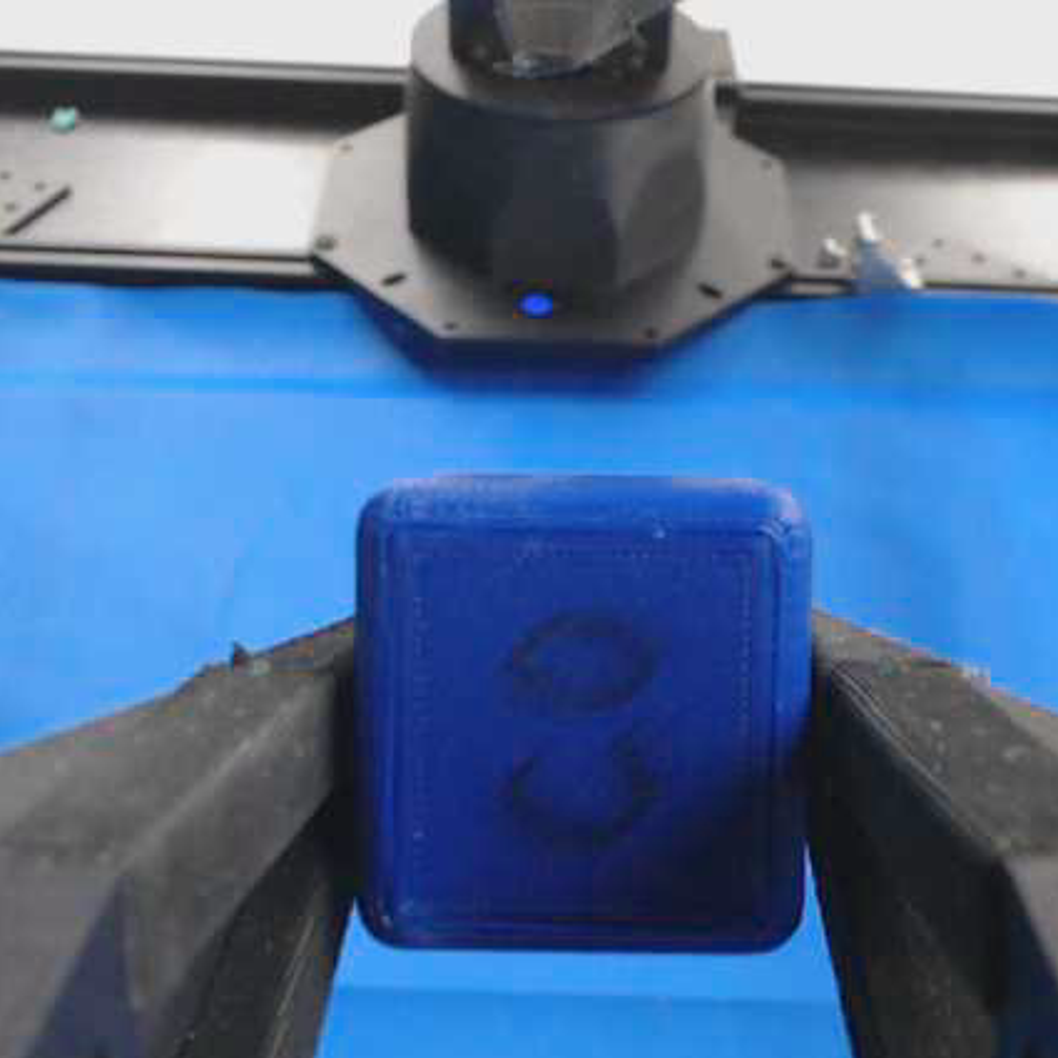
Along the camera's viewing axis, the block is five inches out.
